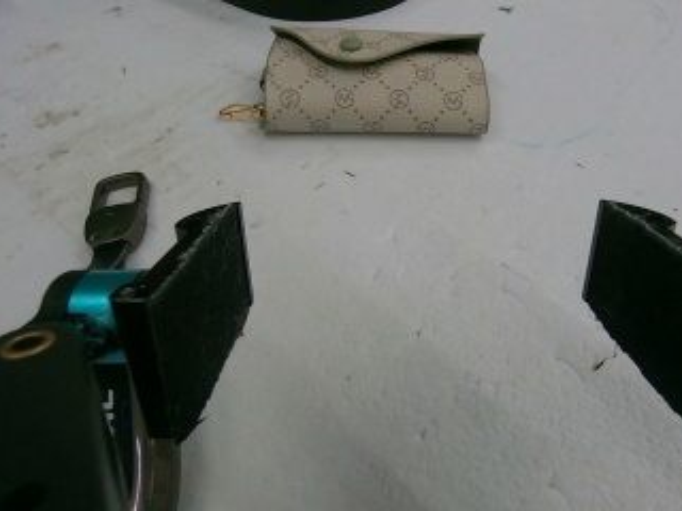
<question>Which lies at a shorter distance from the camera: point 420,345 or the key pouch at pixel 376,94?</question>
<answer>Point 420,345 is nearer the lens.</answer>
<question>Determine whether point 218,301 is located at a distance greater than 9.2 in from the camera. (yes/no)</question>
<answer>No</answer>
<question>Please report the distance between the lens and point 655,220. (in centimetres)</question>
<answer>8.8 cm, roughly.</answer>
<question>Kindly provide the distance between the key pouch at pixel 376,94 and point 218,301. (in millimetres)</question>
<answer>About 143 mm, straight-line.</answer>
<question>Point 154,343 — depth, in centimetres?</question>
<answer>7.3 cm or so.</answer>
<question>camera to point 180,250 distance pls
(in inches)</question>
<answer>Looks like 3.5 in.</answer>
